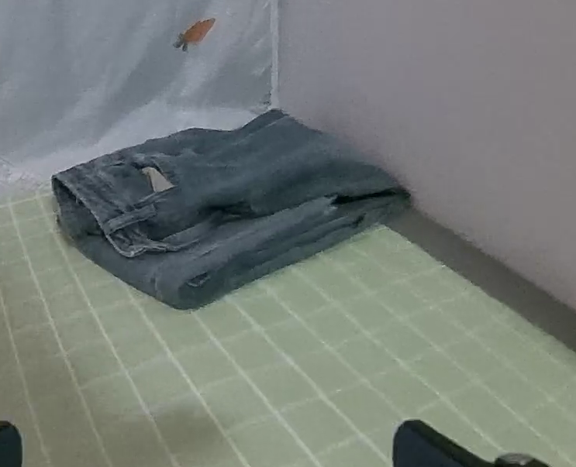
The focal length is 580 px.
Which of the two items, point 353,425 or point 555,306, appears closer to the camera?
point 353,425

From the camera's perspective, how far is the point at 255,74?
85.4 centimetres

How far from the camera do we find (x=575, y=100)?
0.449 m

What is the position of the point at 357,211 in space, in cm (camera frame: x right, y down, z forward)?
(7.4, -2.3, 60.7)

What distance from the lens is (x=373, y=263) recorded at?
55.2 cm

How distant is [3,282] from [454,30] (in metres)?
0.508

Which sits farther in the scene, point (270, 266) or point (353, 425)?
point (270, 266)

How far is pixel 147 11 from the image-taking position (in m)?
0.729

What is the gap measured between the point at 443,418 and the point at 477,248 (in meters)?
0.254

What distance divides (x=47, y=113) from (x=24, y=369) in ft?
1.421

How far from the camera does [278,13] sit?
79.0 cm

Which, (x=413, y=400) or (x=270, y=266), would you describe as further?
(x=270, y=266)

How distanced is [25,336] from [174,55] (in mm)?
493

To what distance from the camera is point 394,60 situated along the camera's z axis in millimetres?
623

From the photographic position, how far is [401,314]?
1.579ft

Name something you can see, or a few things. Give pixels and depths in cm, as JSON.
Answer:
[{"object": "wall", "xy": [550, 17], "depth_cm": 44.4}]

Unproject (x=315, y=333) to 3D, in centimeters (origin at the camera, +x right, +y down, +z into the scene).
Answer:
(2.3, 7.8, 45.0)

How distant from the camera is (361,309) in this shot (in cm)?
48.5
